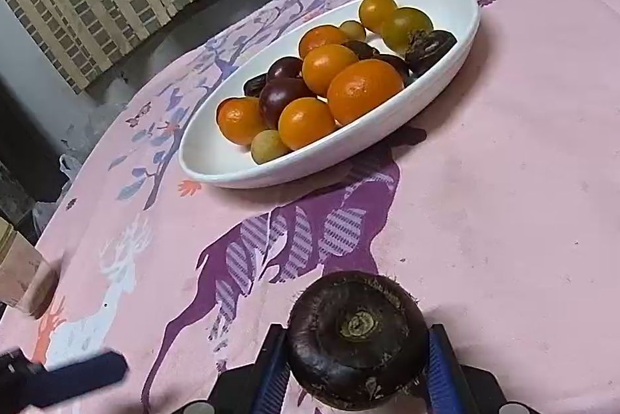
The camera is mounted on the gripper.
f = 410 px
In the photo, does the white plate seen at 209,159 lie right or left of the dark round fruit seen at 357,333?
left

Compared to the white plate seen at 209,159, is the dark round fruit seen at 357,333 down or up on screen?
down

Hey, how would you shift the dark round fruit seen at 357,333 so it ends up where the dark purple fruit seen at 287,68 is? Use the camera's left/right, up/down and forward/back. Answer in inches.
2.1 inches left, 6.1 inches up, 7.1 inches forward

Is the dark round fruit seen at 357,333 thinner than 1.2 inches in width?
nope

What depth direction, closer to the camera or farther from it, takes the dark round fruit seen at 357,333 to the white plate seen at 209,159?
farther

